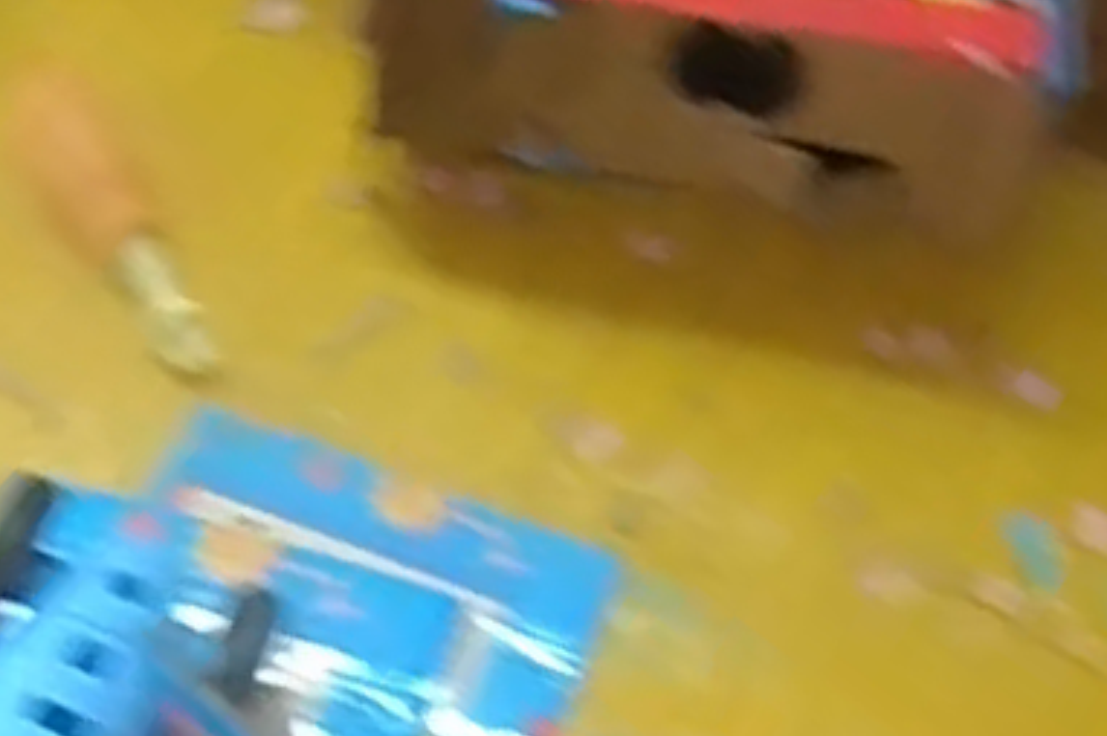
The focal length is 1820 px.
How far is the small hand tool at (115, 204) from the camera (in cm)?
46.3
